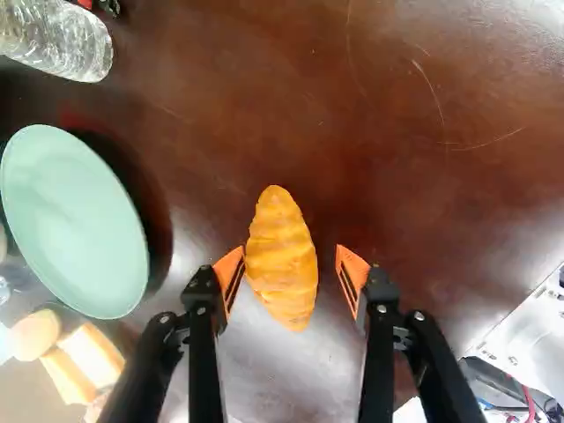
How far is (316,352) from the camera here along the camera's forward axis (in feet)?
0.77

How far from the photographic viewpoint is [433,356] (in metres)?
0.10

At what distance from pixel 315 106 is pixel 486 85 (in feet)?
0.38

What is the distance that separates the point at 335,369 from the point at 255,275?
158mm

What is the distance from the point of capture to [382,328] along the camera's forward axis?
0.11 metres

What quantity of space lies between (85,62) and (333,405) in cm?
44.0

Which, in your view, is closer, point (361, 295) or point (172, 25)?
point (361, 295)

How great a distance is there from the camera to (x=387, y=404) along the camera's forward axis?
0.08 meters

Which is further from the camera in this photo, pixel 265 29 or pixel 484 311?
pixel 484 311

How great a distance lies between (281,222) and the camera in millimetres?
168

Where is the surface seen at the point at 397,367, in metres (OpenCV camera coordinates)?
(0.111, 0.152, 0.215)

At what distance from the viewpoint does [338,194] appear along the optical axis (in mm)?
180

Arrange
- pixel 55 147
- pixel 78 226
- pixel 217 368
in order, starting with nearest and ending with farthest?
pixel 217 368, pixel 55 147, pixel 78 226

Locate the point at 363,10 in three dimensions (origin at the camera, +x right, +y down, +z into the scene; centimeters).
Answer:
(5.0, -14.5, 14.1)

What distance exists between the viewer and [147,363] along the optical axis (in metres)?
0.10

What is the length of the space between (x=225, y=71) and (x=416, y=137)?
0.16 meters

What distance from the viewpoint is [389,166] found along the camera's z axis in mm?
165
